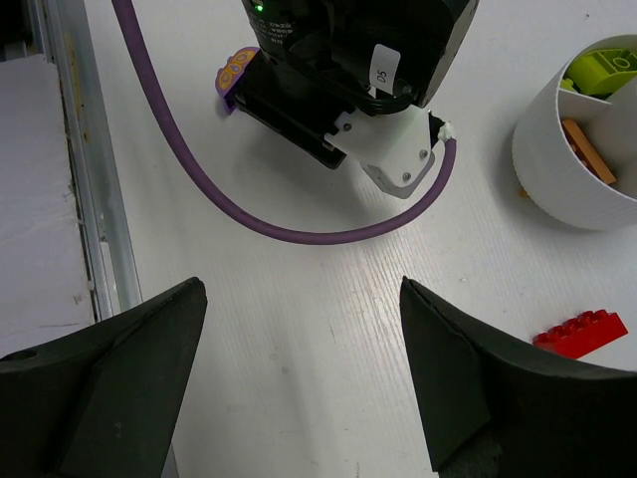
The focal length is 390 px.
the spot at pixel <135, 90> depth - 15.7 in
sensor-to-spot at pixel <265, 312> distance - 13.7 in
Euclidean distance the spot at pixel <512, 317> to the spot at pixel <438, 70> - 10.0 in
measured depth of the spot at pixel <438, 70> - 7.2 in
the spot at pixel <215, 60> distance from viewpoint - 16.0 in
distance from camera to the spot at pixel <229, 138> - 15.2 in
